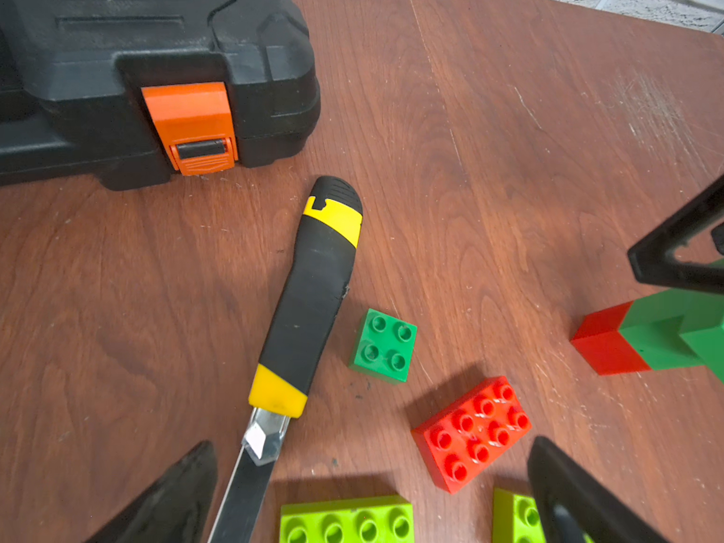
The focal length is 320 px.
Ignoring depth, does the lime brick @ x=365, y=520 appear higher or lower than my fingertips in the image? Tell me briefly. The lime brick @ x=365, y=520 is lower in the image.
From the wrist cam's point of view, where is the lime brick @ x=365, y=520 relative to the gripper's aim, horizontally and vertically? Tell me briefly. Translate 0.5 centimetres left and 7.6 centimetres down.
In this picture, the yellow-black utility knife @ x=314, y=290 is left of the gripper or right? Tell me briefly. Left, as far as I can tell.
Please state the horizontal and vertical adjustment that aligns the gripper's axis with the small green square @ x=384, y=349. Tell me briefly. Shift 0.4 centimetres right and 3.2 centimetres down.
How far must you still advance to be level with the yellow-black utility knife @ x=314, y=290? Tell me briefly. I'd say 9.7 centimetres.
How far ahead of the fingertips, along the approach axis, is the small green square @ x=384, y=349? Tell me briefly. 8.0 centimetres from the fingertips.
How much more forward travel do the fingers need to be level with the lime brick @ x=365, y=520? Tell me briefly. That'd be 2.0 centimetres.
